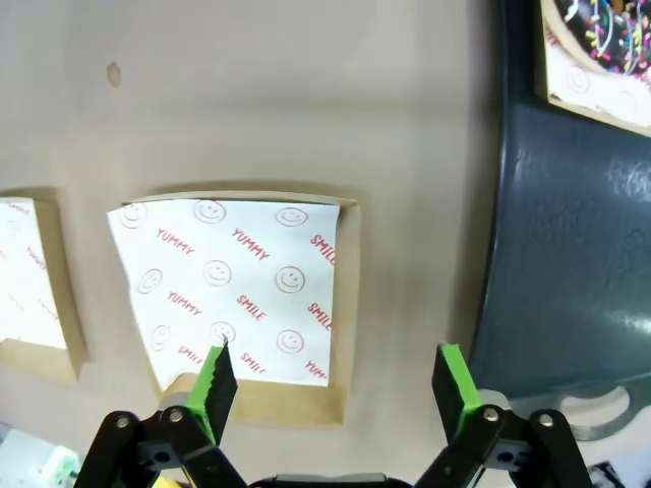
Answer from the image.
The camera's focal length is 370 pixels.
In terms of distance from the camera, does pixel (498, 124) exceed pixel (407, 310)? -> no
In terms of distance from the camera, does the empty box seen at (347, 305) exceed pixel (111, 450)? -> yes
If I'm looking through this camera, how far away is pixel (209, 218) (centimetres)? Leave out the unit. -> 19.6
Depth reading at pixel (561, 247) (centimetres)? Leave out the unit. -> 20.5
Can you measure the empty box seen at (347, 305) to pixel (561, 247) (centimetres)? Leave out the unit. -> 14.5
